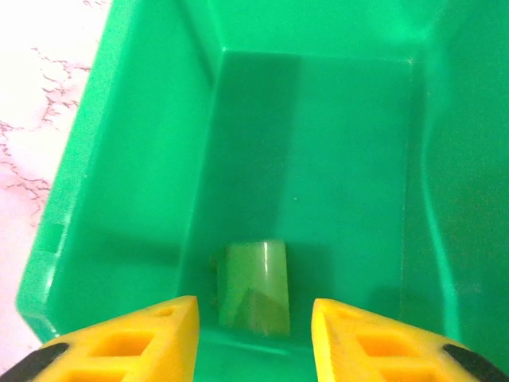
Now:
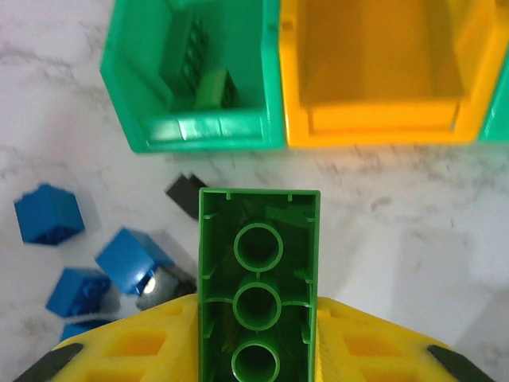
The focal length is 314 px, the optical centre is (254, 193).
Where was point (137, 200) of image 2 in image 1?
out of view
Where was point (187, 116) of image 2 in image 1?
out of view
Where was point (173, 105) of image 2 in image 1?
[191, 259]
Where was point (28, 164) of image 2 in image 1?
out of view
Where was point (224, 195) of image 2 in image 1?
moved
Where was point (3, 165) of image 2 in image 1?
out of view
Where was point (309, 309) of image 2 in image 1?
on the gripper
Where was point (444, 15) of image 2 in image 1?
out of view
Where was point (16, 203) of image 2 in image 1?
out of view
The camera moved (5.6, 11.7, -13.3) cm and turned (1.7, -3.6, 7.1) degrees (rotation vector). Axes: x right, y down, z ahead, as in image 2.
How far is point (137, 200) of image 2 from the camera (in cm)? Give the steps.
In image 1: out of view, so can't triangulate
Depth ≈ 26.5 cm
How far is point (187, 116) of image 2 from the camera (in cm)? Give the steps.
In image 1: out of view, so can't triangulate
Depth ≈ 22.1 cm
